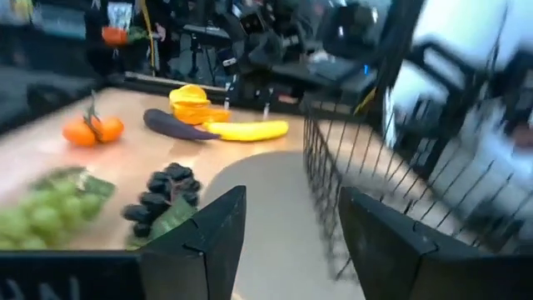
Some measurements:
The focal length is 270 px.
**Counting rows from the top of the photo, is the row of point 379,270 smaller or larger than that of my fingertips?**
The row number is larger for point 379,270.

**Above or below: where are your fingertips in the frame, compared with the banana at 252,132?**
In the frame, the fingertips are below the banana at 252,132.

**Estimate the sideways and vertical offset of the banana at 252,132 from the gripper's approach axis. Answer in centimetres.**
It's 4.4 cm to the left and 8.9 cm down.

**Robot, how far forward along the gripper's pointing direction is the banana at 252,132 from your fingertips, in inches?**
Approx. 16.8 in.

